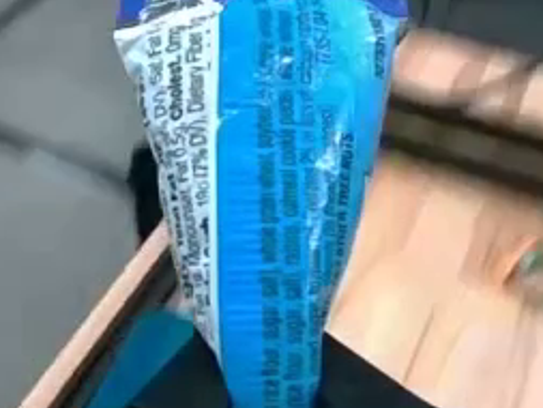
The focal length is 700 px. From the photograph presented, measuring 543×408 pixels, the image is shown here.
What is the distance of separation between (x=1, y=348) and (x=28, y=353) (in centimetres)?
6.2

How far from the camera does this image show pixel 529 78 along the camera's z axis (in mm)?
723

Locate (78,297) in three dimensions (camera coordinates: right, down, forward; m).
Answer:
(-0.421, 0.202, 1.466)

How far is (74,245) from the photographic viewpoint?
5.136ft

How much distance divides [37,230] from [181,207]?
63.26 inches

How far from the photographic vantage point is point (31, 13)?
7.484 feet

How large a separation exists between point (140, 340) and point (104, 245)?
1.19 metres

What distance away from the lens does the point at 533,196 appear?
611 millimetres

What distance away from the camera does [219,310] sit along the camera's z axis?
8.1cm

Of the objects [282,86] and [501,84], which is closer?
[282,86]

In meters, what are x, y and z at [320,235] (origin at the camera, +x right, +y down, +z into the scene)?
(0.006, 0.004, 0.084)

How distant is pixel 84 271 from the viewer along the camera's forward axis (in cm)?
151.5

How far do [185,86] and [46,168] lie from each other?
176.2 cm

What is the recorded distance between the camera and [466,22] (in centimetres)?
229.7

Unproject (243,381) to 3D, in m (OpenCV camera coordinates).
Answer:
(-0.003, 0.021, 0.081)

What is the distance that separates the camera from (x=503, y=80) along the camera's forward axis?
28.26 inches

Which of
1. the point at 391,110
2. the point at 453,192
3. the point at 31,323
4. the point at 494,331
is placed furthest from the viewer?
the point at 31,323

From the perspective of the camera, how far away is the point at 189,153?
0.08 m

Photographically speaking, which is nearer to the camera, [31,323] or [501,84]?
[501,84]

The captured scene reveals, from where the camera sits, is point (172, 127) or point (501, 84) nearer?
point (172, 127)

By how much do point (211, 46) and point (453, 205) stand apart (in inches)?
21.39

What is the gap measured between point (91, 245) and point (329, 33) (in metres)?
1.55

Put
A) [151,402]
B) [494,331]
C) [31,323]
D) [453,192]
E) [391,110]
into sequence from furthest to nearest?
1. [31,323]
2. [391,110]
3. [453,192]
4. [494,331]
5. [151,402]
